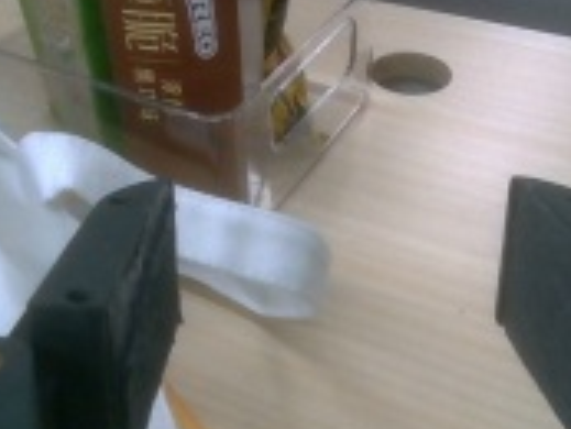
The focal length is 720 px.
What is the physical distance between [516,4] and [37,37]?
5.506 ft

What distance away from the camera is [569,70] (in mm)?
434

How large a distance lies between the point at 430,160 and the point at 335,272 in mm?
94

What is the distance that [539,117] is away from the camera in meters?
0.399

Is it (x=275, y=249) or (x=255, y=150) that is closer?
(x=275, y=249)

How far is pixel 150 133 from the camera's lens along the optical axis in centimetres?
29.6

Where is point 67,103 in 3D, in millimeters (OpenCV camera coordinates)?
(-95, -48, 310)

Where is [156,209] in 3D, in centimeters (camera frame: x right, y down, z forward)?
(-1.7, -0.1, 9.3)

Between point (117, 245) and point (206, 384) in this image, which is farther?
point (206, 384)

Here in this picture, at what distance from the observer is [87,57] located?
0.955 ft

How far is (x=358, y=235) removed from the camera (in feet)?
1.096

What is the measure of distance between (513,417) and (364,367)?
0.185 ft

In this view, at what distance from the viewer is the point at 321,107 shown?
377 millimetres

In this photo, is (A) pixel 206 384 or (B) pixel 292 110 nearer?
(A) pixel 206 384

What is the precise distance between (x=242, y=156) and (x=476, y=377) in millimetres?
125

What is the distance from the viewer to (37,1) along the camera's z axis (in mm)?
331

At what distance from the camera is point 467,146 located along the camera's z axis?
381 millimetres
